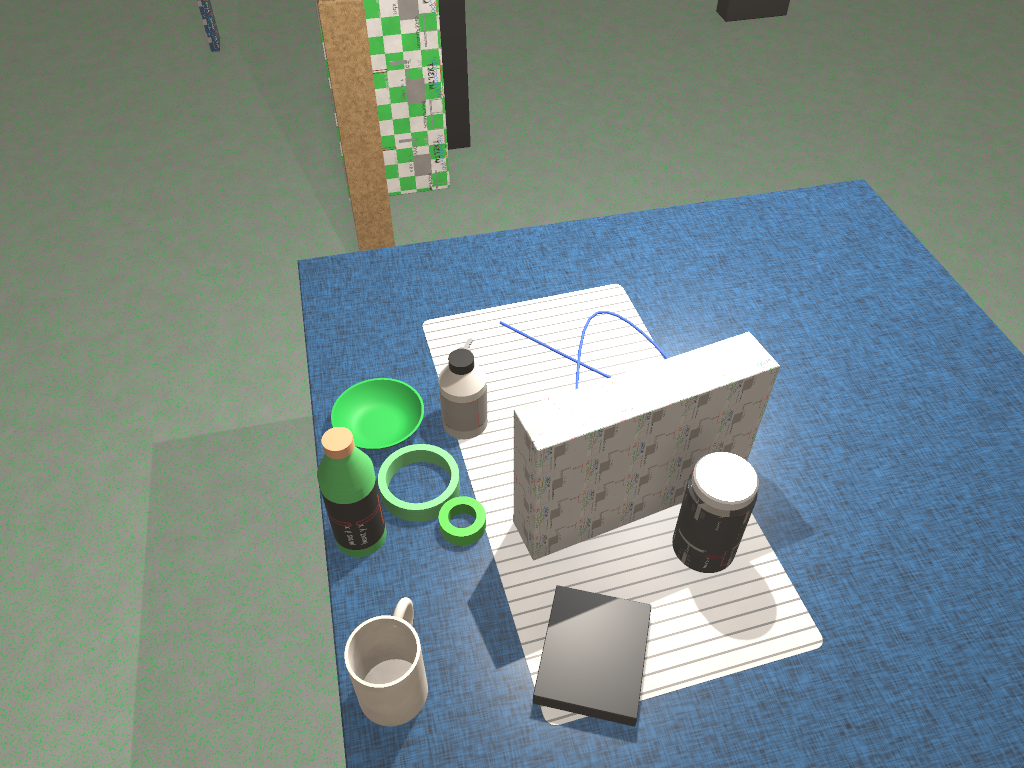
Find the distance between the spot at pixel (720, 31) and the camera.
Approximately 12.1 feet.
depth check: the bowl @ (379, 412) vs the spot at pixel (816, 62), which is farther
The spot at pixel (816, 62) is more distant.
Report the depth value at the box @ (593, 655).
About 2.7 feet.
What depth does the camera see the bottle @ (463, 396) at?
That's 3.2 feet.
